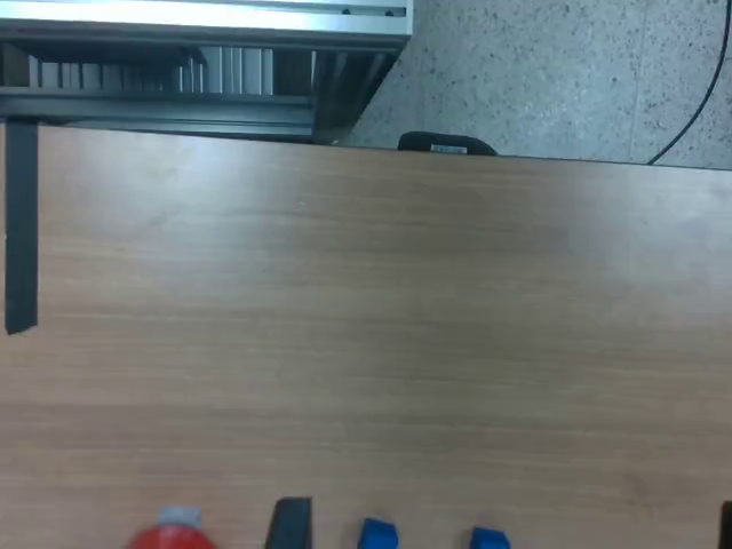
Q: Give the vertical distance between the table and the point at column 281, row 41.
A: About 30 mm
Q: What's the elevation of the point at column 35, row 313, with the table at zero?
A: About 0 mm
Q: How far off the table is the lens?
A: About 552 mm
